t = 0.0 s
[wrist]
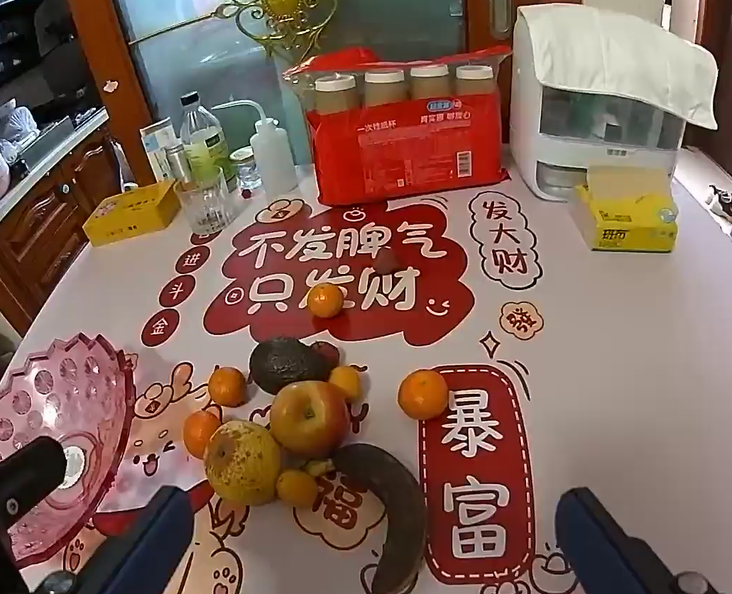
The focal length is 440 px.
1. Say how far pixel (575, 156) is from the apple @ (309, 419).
19.6 inches
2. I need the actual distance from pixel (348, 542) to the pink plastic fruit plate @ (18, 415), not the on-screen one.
17.2 inches
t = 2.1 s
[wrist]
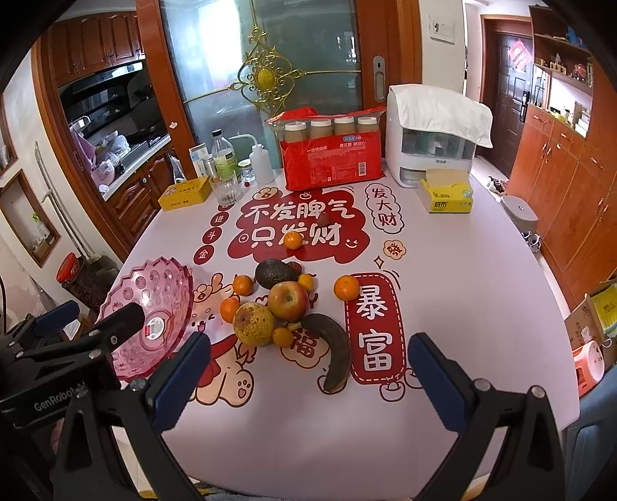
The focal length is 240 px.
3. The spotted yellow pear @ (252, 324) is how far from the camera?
13.5 inches
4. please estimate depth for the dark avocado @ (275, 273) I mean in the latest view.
16.3 inches
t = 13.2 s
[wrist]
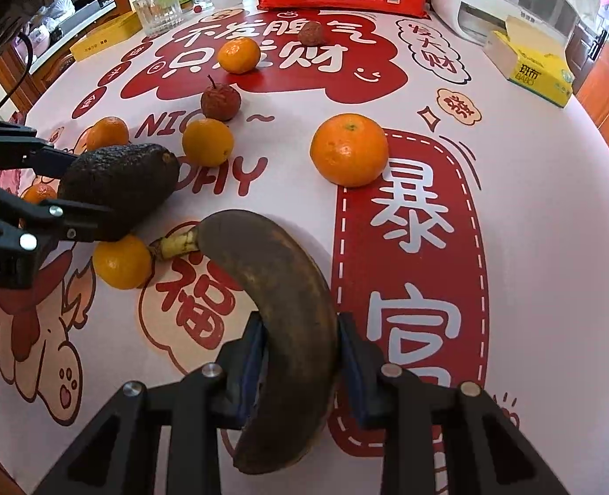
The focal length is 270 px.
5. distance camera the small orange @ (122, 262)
4.7 inches
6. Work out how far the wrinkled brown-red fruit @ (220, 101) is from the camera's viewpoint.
6.8 inches
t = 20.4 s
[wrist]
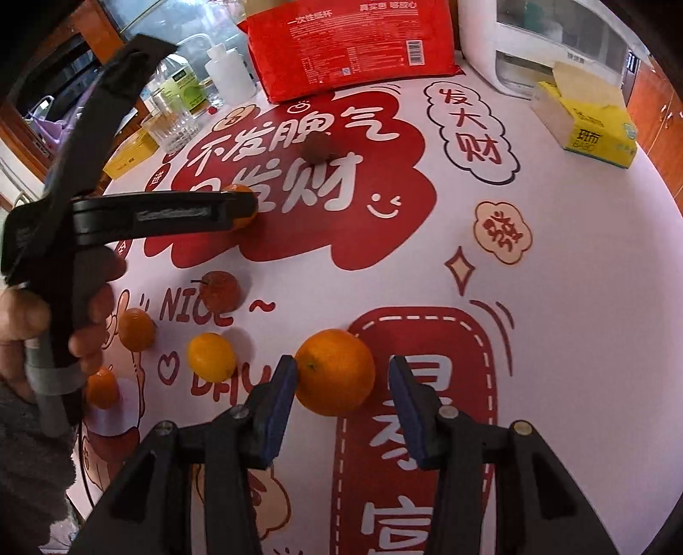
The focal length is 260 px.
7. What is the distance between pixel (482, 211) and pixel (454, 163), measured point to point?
2.3 inches
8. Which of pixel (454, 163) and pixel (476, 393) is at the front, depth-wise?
Pixel (476, 393)
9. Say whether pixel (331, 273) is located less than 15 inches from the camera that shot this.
Yes
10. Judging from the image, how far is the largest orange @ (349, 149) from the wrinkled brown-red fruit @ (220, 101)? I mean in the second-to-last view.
4.3 inches
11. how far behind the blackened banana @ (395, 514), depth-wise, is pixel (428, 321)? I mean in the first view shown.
6.9 inches
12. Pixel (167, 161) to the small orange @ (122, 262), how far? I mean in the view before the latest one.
2.5 inches
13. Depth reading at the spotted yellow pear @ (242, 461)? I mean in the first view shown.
12.4 inches
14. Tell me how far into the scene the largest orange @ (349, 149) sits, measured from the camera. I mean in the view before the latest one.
5.4 inches
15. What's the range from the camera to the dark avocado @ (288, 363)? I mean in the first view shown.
15.4 inches
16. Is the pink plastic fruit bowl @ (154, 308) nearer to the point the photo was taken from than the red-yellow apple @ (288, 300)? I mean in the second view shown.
No
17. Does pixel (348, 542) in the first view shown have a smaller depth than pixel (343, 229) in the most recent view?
No
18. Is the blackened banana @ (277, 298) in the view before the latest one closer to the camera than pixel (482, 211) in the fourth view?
Yes
